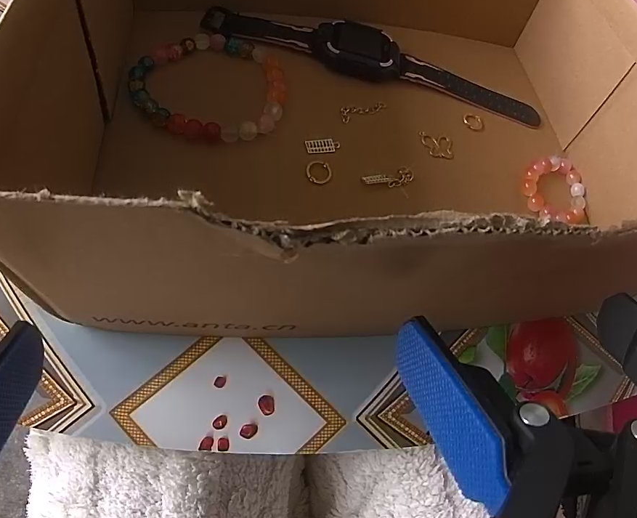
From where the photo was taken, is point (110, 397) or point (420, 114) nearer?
point (110, 397)

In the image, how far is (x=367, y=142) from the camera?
0.23 m

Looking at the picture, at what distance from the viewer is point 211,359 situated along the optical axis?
6.83 inches

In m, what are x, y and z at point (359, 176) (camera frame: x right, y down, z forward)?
(0.022, -0.041, 0.224)

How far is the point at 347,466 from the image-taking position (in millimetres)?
217

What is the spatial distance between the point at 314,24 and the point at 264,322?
0.21 meters

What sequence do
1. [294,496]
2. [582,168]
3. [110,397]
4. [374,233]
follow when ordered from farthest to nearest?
[582,168]
[294,496]
[110,397]
[374,233]

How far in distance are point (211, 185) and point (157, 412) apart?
10.7 cm

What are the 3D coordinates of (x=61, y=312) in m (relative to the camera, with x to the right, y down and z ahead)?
(-0.093, 0.022, 0.144)

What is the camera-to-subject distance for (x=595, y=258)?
120mm

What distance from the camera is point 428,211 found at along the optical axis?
225mm

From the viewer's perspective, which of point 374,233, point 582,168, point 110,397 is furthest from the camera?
point 582,168

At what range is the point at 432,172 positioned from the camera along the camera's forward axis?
9.29 inches

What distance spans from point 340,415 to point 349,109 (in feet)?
0.53

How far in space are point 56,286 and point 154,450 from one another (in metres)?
0.08

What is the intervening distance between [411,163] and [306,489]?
0.609 ft

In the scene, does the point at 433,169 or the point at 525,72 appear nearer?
the point at 433,169

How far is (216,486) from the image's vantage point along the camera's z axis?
16.5 centimetres

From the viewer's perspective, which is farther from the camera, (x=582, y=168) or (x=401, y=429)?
(x=582, y=168)

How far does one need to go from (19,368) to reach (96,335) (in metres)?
0.08

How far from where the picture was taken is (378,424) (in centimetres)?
17.8

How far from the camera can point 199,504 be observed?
15.9 cm

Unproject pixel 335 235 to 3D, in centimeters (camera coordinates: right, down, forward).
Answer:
(0.3, -0.4, 8.4)
